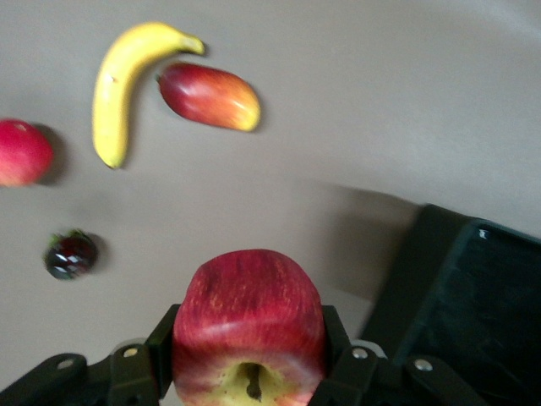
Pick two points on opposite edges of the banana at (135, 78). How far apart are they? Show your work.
True size: about 16.0 cm
Opposite edges: (93, 137), (173, 27)
Size in the image = sqrt((173 - 93)^2 + (137 - 27)^2) = 136 px
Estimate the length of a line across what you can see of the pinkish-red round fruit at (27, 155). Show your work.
True size: about 7.3 cm
Opposite edges: (27, 123), (27, 184)
Size in the image = 184 - 123 = 61 px
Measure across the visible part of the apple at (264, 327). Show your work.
True size: about 5.7 cm
Opposite edges: (173, 327), (324, 327)
Size in the image = 324 - 173 = 151 px
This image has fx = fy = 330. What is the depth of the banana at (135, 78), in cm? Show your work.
Depth = focal length * true size / size in the image = 330 * 16.0 / 136 = 38.8 cm
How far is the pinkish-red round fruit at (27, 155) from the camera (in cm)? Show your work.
Depth = focal length * true size / size in the image = 330 * 7.3 / 61 = 39.5 cm
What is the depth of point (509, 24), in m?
0.39
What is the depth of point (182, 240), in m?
0.46
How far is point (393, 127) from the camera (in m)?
0.42
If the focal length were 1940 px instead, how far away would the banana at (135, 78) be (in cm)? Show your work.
Depth = focal length * true size / size in the image = 1940 * 16.0 / 136 = 228.2 cm
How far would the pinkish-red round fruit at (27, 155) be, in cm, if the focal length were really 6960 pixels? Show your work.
Depth = focal length * true size / size in the image = 6960 * 7.3 / 61 = 832.9 cm
